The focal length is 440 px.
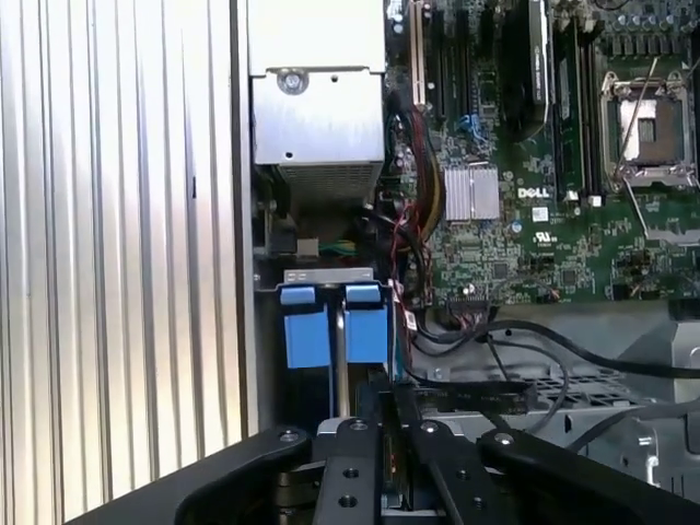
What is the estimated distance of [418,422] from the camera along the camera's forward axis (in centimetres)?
11.1

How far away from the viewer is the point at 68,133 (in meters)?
0.36

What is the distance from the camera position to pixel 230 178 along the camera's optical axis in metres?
0.37

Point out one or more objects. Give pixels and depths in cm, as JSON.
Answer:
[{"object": "green motherboard", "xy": [525, 208], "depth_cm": 36.0}]

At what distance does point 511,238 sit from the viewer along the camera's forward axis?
0.36 m

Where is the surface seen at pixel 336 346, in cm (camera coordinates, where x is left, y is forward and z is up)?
(0.7, 22.2, -4.0)

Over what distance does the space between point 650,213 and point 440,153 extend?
187mm

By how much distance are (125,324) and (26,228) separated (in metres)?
0.11

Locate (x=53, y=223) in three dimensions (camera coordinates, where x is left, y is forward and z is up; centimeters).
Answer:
(24.7, 35.7, 3.7)

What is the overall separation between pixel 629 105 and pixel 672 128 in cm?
4.2

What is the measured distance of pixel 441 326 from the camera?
1.186ft

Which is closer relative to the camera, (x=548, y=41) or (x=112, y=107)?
(x=548, y=41)

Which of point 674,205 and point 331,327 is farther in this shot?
point 674,205

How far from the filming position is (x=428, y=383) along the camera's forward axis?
0.35 meters

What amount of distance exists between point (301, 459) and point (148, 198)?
32.2cm

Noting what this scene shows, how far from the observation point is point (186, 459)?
356mm

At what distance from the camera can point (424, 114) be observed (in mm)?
357

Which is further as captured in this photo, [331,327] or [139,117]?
[139,117]
